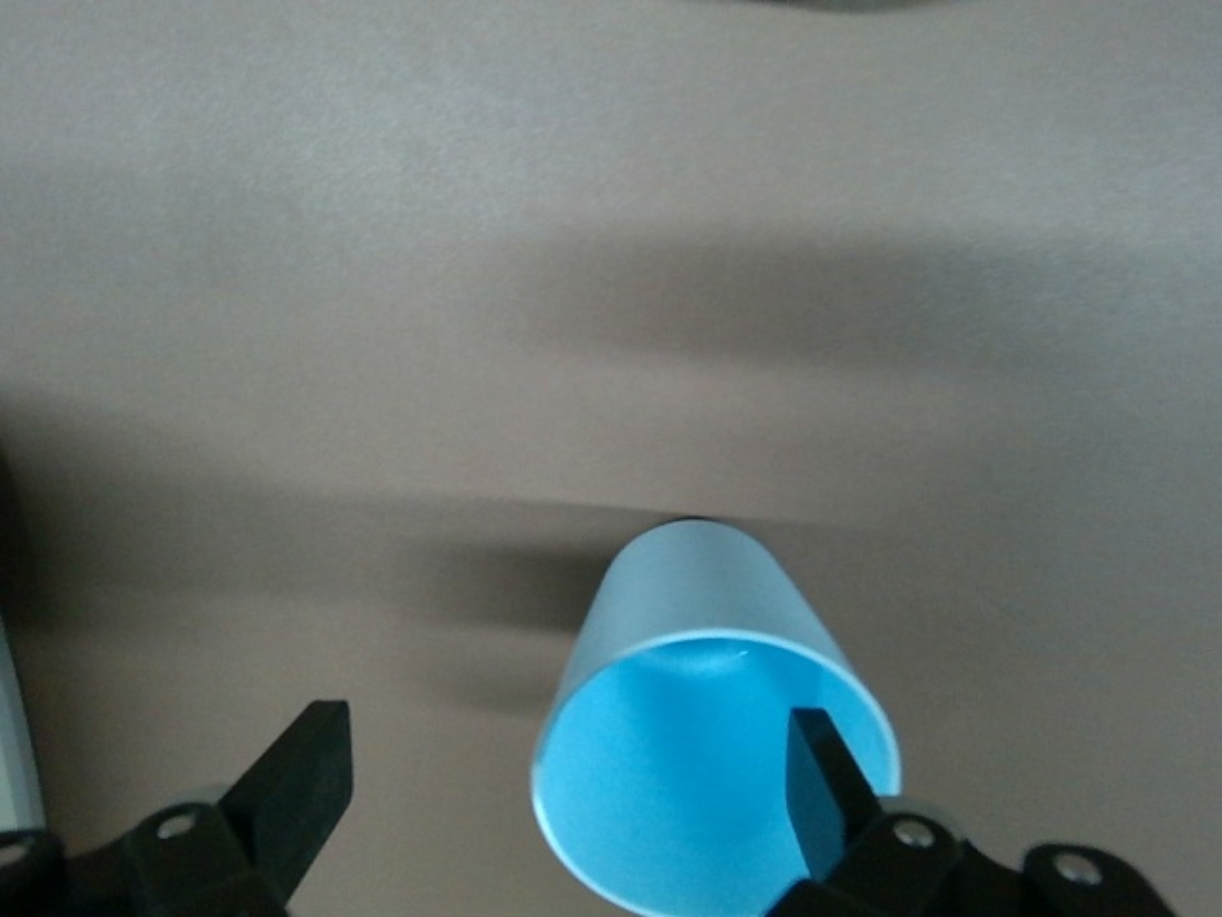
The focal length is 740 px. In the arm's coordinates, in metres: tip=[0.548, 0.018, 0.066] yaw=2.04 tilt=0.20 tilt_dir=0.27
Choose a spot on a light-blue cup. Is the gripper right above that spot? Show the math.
Light-blue cup: at (659, 755)
Spot straight below the gripper: (573, 726)
Gap right in the picture ≈ 0.020 m
Gap up in the picture ≈ -0.031 m
Picture right, in the arm's axes = (cos(yaw), sin(yaw)) = (cos(2.04), sin(2.04)) = (-0.452, 0.892)
Picture up, in the arm's axes = (-sin(yaw), cos(yaw)) = (-0.892, -0.452)
Move = gap right × picture right + gap up × picture up = 0.020 × (-0.452, 0.892) + (-0.031) × (-0.892, -0.452) = (0.019, 0.032) m
Goal = tip + move = (0.548, 0.018) + (0.019, 0.032) = (0.567, 0.050) m
Distance to move = √(0.019² + 0.032²) = 0.037 m
Lined up (within 0.02 m)? 0.037 ≥ 0.02, so no
